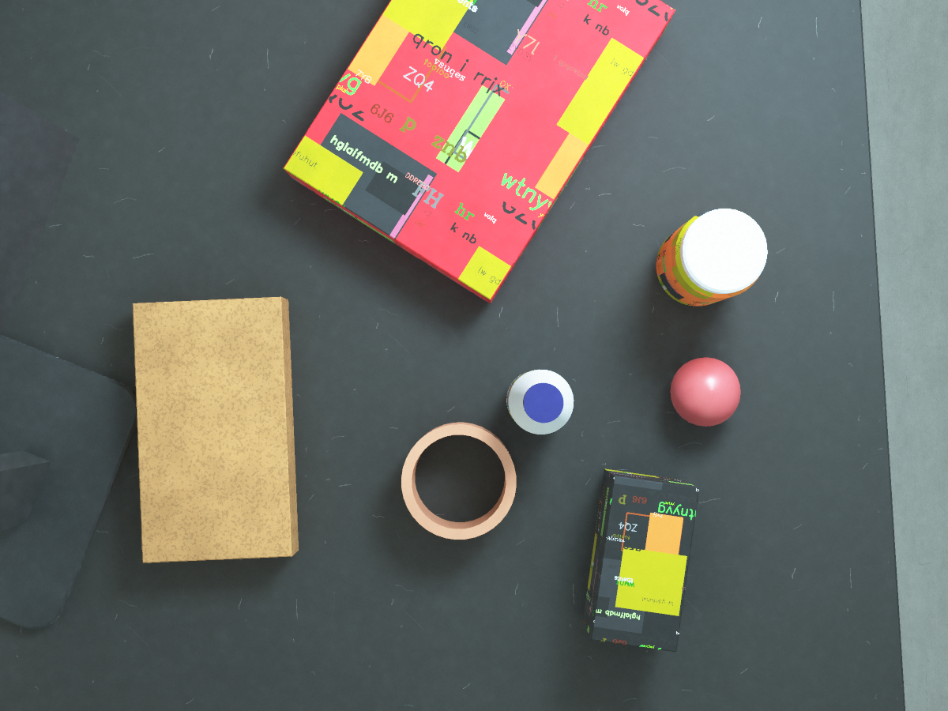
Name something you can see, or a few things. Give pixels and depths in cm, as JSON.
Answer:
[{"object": "bottle", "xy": [539, 401], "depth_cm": 92.4}, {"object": "box", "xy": [640, 560], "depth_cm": 96.5}]

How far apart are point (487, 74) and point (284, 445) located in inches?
13.46

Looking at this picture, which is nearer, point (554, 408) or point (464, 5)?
point (554, 408)

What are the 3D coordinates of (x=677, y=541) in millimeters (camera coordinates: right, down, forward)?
(159, 145, 965)

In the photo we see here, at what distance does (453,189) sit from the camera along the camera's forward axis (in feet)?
3.27

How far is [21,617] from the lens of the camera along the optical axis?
1035 mm

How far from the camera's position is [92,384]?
103.8 cm

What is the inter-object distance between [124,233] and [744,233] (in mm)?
515

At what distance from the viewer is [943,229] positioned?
51.34 inches

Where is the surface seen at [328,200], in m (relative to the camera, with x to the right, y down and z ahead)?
(-0.122, -0.130, 1.036)

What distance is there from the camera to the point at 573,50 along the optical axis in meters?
1.00

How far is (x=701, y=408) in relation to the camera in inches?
39.08

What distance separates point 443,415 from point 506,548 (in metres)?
0.12

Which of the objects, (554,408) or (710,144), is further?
(710,144)

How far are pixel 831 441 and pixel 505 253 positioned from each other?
32.0 centimetres

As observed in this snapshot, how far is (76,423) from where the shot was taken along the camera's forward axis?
1038 millimetres

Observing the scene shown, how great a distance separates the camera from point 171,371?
1008 mm

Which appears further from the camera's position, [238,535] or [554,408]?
[238,535]
